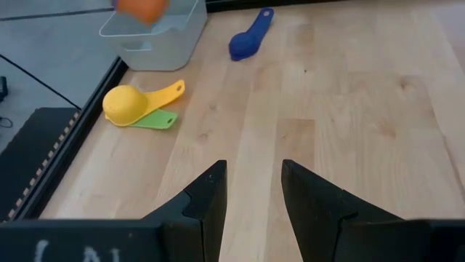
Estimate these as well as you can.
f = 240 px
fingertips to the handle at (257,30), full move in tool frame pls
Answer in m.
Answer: The gripper should go 0.030 meters right, 0.085 meters up and 0.363 meters forward.
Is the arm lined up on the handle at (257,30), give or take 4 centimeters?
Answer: No
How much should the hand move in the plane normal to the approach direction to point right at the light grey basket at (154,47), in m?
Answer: Shift 0.142 meters left and 0.056 meters up.
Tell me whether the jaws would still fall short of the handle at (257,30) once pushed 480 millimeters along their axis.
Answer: No
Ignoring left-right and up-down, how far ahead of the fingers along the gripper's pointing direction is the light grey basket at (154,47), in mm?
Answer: Approximately 311 millimeters.
